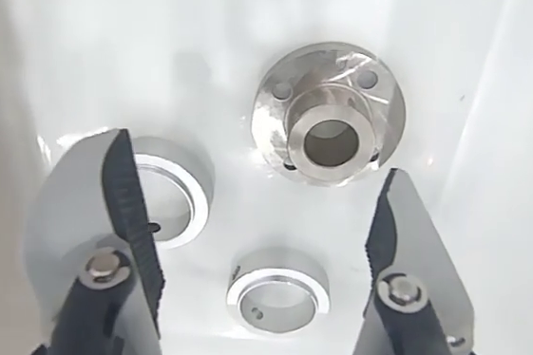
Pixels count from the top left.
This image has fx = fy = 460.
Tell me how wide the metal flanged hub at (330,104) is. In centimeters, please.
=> 5.5 centimetres
